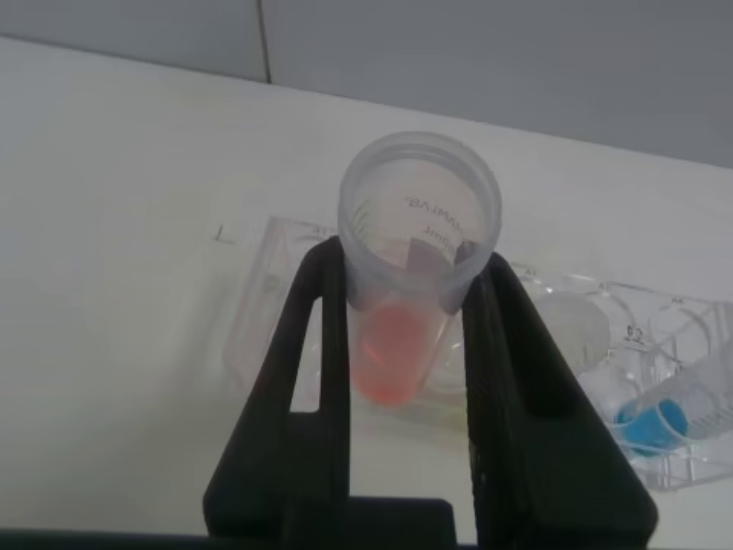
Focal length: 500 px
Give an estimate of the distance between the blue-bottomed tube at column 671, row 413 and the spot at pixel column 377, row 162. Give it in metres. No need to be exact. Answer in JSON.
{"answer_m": 0.19}
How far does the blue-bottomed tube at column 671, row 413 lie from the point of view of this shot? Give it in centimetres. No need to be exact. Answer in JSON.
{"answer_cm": 22}
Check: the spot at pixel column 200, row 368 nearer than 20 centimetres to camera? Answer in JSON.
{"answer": false}
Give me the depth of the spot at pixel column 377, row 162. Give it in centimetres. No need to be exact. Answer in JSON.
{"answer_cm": 11}
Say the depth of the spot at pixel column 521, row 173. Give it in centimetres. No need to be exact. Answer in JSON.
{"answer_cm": 38}
